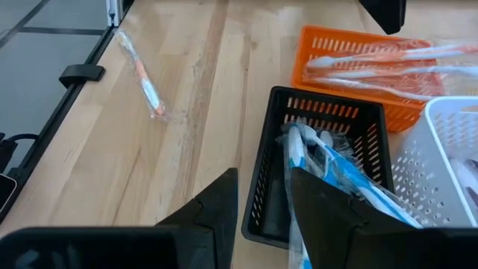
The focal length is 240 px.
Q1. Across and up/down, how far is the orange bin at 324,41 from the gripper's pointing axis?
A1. Right: 0.097m, then up: 0.060m

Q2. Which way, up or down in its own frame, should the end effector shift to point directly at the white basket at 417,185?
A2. Down

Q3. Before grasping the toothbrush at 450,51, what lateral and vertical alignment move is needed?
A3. Right: 0.215m, then up: 0.050m

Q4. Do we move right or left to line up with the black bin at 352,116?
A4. Right

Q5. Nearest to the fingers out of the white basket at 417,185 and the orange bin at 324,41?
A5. The white basket

